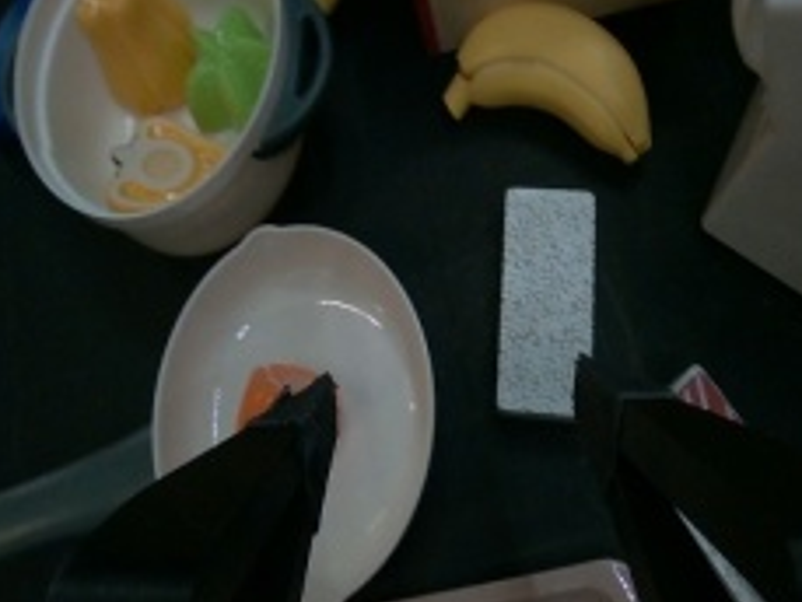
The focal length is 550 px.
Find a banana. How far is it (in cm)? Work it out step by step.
Pixel: (562, 64)
Edge pixels: (461, 49), (641, 96)
Size in pixels = √((641 − 461)² + (96 − 49)²) = 186 px
Physical size ≈ 8.4 cm
Distance = focal length × physical size ÷ size in pixels = 550 × 8.4 ÷ 186 = 24.8 cm
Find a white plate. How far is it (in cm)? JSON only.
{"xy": [316, 299], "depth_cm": 25.6}
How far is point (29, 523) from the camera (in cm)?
25.1
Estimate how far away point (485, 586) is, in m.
0.229
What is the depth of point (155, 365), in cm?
26.8
